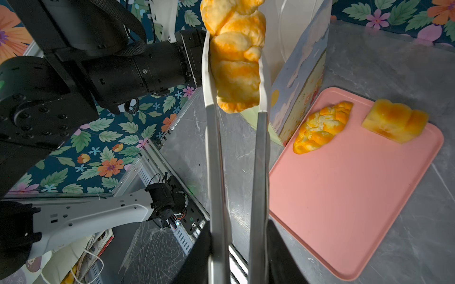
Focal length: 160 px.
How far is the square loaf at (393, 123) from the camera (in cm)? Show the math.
Real size ≈ 7.9 cm
Opposite edges: (388, 138), (402, 103)
Apparent size = √((402 − 388)² + (138 − 103)²) = 38 px
Distance = focal length × real size ÷ apparent size = 160 × 7.9 ÷ 38 = 33.3 cm
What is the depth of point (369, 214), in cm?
36.1
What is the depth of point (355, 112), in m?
0.426
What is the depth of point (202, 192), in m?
0.541
